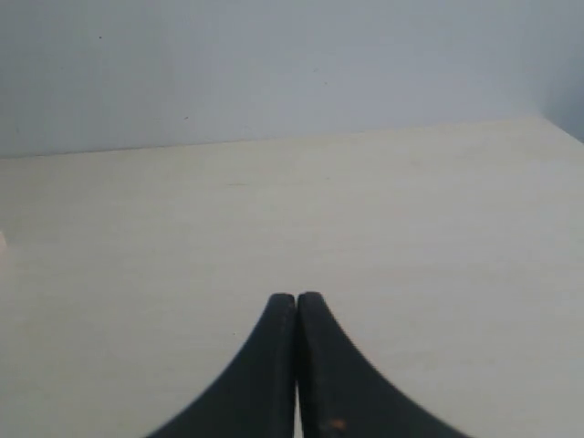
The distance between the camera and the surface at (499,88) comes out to 673 mm.
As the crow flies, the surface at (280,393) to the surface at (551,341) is 327 mm.
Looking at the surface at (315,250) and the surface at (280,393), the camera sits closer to the surface at (280,393).
